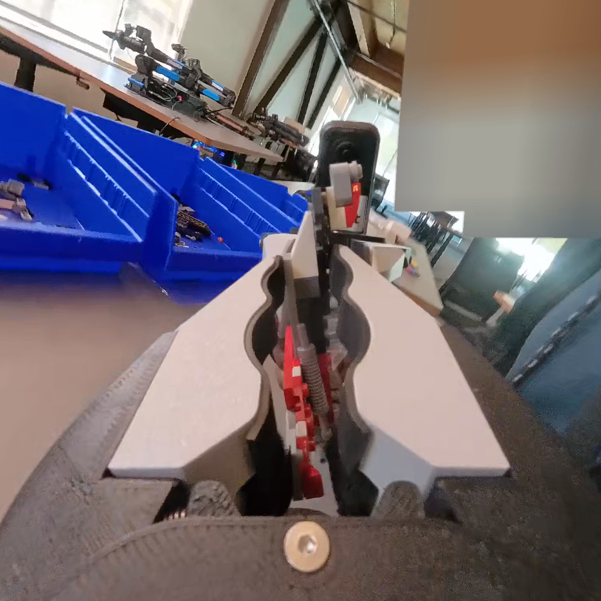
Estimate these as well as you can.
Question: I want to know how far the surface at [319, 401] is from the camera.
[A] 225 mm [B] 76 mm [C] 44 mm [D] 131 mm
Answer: D

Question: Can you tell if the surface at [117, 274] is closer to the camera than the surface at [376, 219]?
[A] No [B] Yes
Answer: B

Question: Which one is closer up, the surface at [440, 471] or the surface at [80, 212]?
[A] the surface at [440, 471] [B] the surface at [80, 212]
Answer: A

